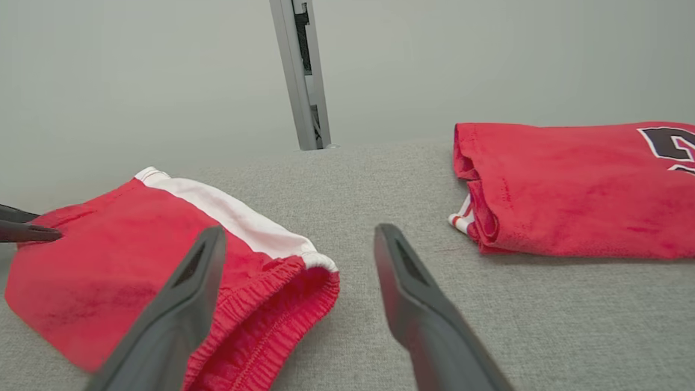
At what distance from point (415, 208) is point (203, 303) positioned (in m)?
0.247

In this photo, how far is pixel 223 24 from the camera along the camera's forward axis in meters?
0.625

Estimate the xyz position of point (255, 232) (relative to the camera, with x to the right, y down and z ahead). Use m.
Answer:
(-0.069, 0.028, 0.269)

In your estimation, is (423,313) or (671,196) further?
(671,196)

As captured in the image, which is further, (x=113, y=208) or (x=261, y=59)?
(x=261, y=59)

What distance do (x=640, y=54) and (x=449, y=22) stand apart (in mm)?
333

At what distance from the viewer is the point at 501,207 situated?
254 mm

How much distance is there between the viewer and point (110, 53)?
25.01 inches

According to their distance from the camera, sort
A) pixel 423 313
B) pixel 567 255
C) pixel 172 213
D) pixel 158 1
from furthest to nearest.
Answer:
pixel 158 1 > pixel 172 213 > pixel 567 255 > pixel 423 313

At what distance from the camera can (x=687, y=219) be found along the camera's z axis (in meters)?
0.250

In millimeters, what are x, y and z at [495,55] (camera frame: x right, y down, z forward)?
(251, -242, 679)

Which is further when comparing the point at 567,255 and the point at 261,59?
the point at 261,59

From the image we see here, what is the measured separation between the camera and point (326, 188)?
1.148 ft

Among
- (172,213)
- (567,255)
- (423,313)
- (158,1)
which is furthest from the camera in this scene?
(158,1)

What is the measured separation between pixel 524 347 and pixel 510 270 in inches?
2.16

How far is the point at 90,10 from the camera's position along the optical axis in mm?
598

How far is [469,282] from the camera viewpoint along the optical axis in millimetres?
238

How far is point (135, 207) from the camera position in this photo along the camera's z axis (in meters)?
0.310

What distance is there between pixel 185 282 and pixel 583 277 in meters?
0.238

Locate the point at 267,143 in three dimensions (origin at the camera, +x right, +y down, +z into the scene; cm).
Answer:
(-16.6, -10.7, 73.9)

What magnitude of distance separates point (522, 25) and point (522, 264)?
1.809 feet

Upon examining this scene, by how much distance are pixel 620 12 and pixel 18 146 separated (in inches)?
46.79

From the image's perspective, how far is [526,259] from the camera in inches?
9.89
